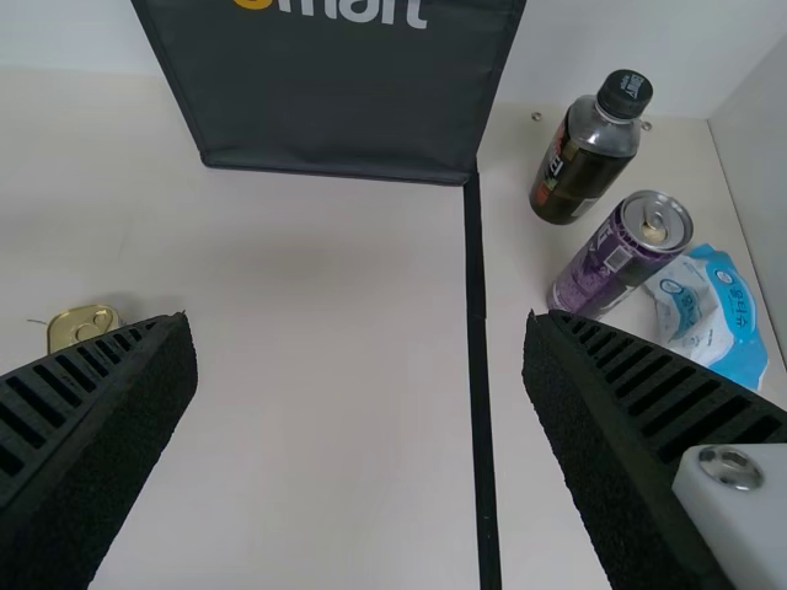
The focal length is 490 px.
| object width the dark bottle at pixel (588, 153) | 7.0 cm |
| depth of the dark bottle at pixel (588, 153) | 43.0 cm |
| distance between the tin at pixel (81, 326) and the purple can at pixel (614, 258) | 43.2 cm |
| the dark bottle at pixel (588, 153) real-world length | 16.3 cm |
